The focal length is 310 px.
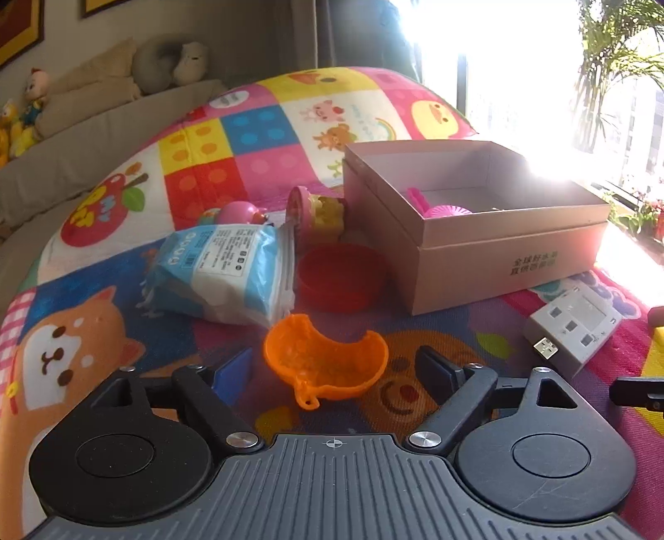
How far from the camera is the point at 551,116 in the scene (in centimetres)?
152.5

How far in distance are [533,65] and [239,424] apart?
8.227 feet

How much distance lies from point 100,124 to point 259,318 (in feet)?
3.755

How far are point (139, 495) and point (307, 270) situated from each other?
19.2cm

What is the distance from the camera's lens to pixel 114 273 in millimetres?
267

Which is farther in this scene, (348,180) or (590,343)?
(348,180)

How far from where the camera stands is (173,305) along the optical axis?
197 millimetres

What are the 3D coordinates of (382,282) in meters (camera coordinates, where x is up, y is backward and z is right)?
(-0.005, -0.211, 0.034)

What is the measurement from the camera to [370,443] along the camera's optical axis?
0.201 feet

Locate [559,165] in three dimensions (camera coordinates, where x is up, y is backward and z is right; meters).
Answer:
(0.598, -1.300, 1.251)

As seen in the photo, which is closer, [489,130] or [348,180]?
[348,180]

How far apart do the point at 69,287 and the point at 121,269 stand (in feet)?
0.235

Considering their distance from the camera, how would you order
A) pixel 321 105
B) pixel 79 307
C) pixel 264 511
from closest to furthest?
pixel 264 511 → pixel 79 307 → pixel 321 105

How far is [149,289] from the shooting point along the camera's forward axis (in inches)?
7.59

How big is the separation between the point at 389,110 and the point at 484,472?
562 mm

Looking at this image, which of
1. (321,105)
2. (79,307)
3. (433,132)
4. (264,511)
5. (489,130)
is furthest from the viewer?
(489,130)

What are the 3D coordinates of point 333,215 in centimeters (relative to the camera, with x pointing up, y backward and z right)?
(4.9, -25.5, 0.0)

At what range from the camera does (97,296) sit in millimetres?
236

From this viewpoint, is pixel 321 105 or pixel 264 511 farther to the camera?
pixel 321 105

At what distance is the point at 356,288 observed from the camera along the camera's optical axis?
20.9 centimetres

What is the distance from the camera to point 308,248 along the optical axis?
0.250m

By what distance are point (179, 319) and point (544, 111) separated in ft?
7.886

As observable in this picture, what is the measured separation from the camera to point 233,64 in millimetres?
1024
